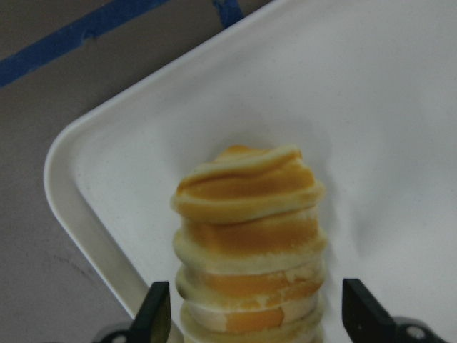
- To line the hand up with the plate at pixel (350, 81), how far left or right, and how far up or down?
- 0.043 metres to the right; 0.099 metres up
